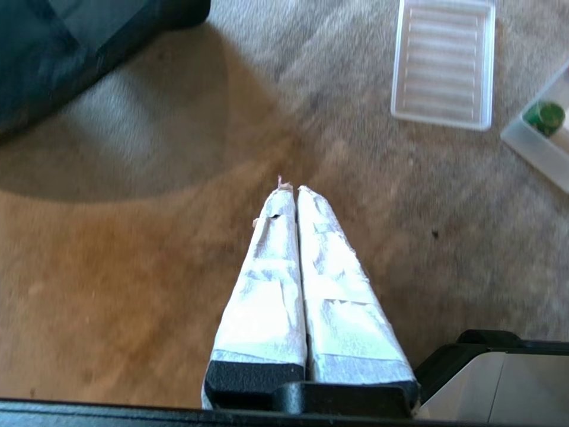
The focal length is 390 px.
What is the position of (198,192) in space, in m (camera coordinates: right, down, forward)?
(-0.159, -0.038, 0.699)

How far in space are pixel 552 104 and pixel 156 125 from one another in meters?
0.709

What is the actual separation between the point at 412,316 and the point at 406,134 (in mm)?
330

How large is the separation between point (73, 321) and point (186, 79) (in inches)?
19.33

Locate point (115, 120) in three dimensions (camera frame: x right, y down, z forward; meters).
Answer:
(-0.325, -0.179, 0.718)

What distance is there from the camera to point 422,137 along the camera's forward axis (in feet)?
2.430

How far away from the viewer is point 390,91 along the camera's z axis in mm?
756

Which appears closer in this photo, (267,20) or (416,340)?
(416,340)

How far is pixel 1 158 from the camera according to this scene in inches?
27.36

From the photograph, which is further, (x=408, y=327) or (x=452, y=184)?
(x=452, y=184)

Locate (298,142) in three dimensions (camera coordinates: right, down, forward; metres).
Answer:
(0.024, -0.133, 0.728)

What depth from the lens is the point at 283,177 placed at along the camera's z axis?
27.28 inches

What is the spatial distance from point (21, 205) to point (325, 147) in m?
0.574

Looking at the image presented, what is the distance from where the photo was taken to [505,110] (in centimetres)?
76.1

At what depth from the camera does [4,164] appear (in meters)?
0.693

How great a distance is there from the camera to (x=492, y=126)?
2.467ft

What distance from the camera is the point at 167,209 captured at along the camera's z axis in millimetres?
690

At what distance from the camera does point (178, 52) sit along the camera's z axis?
0.751 metres

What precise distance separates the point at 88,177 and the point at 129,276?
8.00 inches

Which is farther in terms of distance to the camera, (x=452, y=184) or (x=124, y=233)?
(x=452, y=184)

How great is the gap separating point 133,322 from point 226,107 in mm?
428
